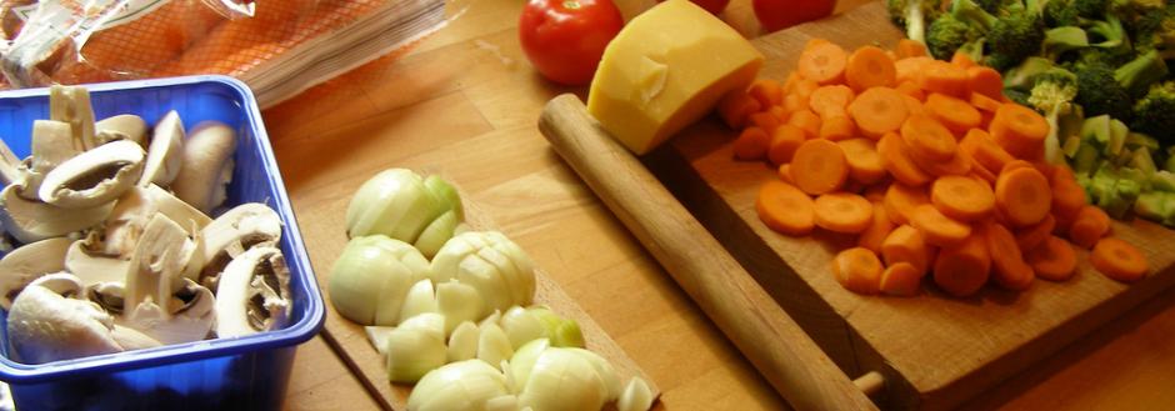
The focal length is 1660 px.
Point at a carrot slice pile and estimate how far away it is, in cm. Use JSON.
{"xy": [916, 174], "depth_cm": 86.7}
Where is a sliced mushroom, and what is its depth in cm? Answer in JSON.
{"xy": [58, 327], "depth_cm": 66.5}
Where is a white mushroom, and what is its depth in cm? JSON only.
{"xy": [94, 176], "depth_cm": 74.3}
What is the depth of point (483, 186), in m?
0.928
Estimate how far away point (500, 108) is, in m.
0.999
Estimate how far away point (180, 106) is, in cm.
80.2
